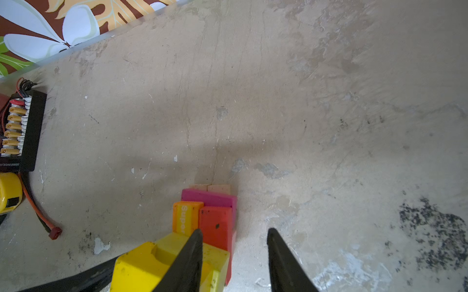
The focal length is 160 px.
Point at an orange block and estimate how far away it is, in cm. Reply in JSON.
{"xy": [186, 210], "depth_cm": 16.2}
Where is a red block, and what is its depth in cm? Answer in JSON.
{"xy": [215, 217], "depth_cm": 15.3}
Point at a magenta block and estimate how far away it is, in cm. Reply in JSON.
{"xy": [213, 199], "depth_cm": 17.0}
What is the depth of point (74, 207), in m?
0.257
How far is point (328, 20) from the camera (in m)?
0.199
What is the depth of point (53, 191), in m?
0.274
